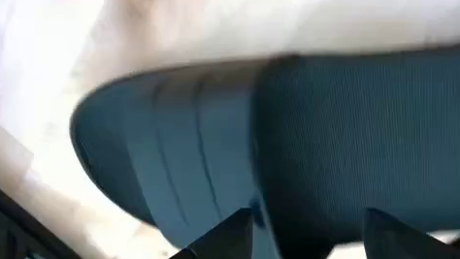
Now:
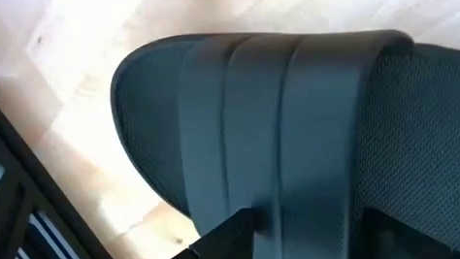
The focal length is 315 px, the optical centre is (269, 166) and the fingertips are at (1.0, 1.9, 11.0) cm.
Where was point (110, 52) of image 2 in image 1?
[63, 99]
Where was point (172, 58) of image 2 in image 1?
[113, 103]
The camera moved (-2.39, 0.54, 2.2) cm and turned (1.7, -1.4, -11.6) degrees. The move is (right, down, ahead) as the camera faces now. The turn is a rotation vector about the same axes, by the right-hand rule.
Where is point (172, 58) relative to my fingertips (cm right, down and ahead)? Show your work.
In image 1: (113, 103)
Lens distortion: small
With the camera's turn undone = (113, 103) rotated by (-1.7, 1.4, 11.6) degrees = (138, 85)
Parallax in x = 138 - 172 = -34 px
Pixels from centre = 138 - 269 = -131 px
Depth = (focal length * move right - pixels from centre * move ahead) / parallax = (315 * (-2.39) - (-131) * 2.2) / (-34) = (-752.85 - (-288.2)) / (-34) = -464.65 / (-34) = 13.7 cm
Right of the camera = (x - centre x) * depth / focal length = (172 - 269) * 13.7 / 315 = -4.2 cm
Down from the camera = (y - centre y) * depth / focal length = (58 - 166) * 13.7 / 315 = -4.7 cm
From the fingertips = (right, down, depth) - fingertips = (-4.2, -4.7, 13.7) - (1.0, 1.9, 11.0) = (-5.2, -6.6, 2.7) cm
Between the fingers? no
